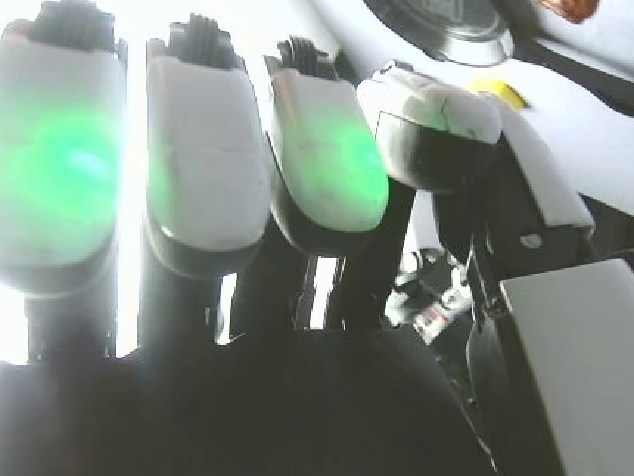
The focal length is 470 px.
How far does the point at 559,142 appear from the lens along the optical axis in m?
0.572

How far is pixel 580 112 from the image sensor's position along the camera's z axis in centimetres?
47.4

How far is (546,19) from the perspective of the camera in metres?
0.361

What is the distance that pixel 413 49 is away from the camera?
0.547m

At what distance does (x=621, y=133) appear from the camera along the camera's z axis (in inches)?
18.13

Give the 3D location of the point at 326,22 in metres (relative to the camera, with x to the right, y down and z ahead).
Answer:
(0.013, -0.279, 0.624)

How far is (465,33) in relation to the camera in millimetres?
449

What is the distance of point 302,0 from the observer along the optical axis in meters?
0.589

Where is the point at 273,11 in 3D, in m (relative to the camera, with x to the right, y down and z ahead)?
(-0.052, -0.272, 0.580)

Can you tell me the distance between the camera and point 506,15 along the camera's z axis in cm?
37.7

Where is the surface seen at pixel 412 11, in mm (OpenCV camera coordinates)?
(92, -220, 462)

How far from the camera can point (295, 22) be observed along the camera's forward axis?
60.6 centimetres

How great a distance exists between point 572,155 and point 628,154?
9.5 centimetres
